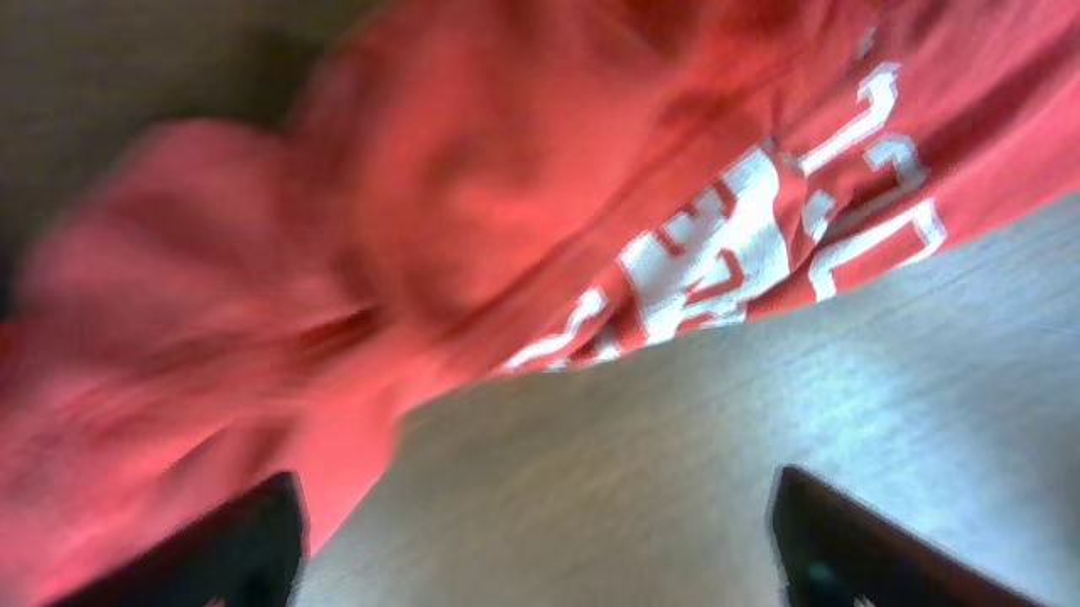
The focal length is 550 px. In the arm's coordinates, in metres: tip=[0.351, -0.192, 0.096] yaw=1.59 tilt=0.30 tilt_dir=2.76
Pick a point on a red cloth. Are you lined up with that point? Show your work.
Red cloth: at (301, 275)
Spot straight below the gripper: (506, 359)
Offset right in the image: about -0.061 m
Offset up in the image: about 0.029 m
Image right, in the arm's axes = (cos(yaw), sin(yaw)) = (cos(1.59), sin(1.59)) = (-0.019, 1.000)
Image up, in the arm's axes = (-sin(yaw), cos(yaw)) = (-1.000, -0.019)
Move = offset right * image right + offset up * image up = -0.061 * (-0.019, 1.000) + 0.029 * (-1.000, -0.019) = (-0.028, -0.062) m
New position = tip + move = (0.351, -0.192) + (-0.028, -0.062) = (0.323, -0.254) m
Distance to move = sqrt((-0.028)^2 + (-0.062)^2) = 0.068 m
Lined up (within 0.02 m)? 0.068 >= 0.02, so no
